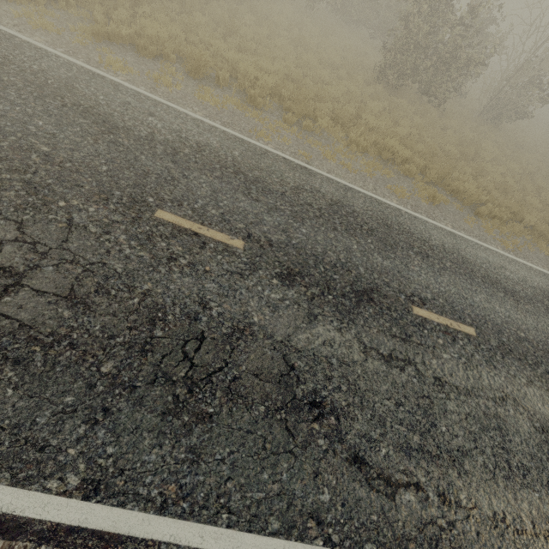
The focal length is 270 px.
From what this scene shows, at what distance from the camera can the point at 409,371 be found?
4.47m

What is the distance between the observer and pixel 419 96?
15.8 metres

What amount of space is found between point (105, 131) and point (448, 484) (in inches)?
313

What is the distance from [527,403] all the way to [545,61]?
2069cm

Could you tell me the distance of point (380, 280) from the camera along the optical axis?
5473 millimetres

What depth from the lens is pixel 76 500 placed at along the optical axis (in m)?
2.49

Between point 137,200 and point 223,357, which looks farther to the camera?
point 137,200

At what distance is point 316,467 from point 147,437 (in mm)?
1968

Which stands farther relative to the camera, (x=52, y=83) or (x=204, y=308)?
(x=52, y=83)

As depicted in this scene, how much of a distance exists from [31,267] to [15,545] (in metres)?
2.72

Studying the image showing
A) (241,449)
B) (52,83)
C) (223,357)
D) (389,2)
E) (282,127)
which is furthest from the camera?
(389,2)

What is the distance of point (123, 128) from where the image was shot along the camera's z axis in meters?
5.42

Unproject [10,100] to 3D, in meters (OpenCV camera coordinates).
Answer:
(-4.58, -3.02, 4.77)

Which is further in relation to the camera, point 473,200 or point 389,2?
point 389,2

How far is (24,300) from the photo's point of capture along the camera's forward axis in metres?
3.16

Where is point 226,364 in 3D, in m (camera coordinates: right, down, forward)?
(-0.62, 1.16, 3.55)

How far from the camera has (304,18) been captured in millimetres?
16375

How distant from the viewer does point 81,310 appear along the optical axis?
3307 millimetres

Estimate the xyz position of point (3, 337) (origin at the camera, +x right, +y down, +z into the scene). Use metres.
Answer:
(-2.88, 0.67, 2.92)

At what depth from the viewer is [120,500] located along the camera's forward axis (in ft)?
8.48

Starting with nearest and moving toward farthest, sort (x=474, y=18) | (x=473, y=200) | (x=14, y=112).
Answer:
(x=14, y=112)
(x=473, y=200)
(x=474, y=18)

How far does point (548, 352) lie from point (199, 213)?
801 centimetres

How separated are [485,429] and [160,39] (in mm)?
11846
